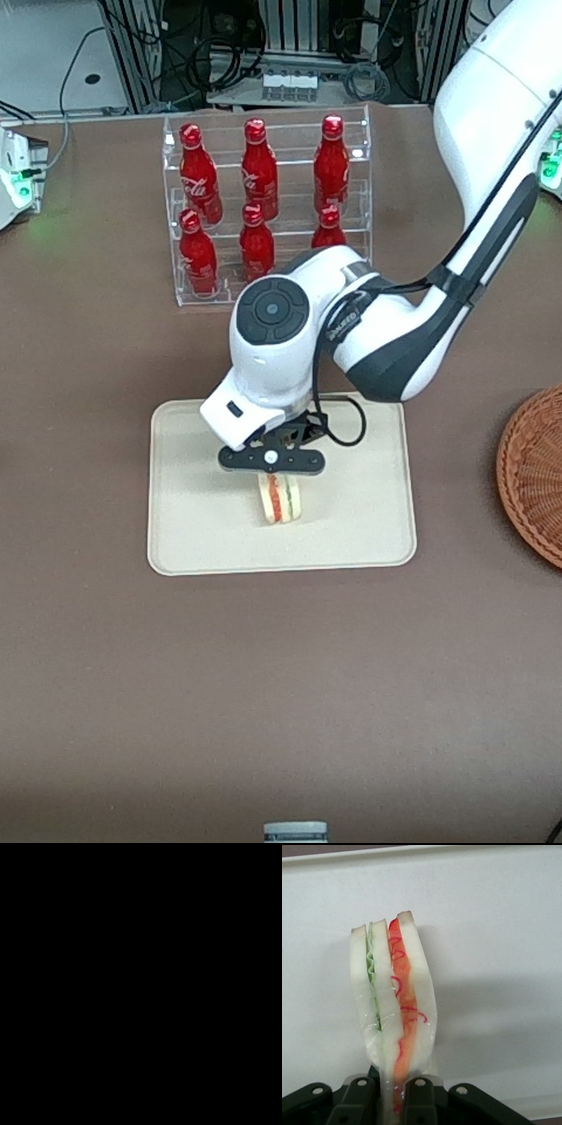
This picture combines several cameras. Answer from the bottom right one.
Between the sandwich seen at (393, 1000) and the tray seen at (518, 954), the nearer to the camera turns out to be the sandwich.
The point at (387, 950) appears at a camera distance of 15.9 cm.
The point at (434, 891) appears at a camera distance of 22.1 cm.
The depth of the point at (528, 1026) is 24.4 cm.
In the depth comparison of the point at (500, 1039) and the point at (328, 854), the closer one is the point at (328, 854).
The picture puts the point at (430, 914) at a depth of 22.4 cm.
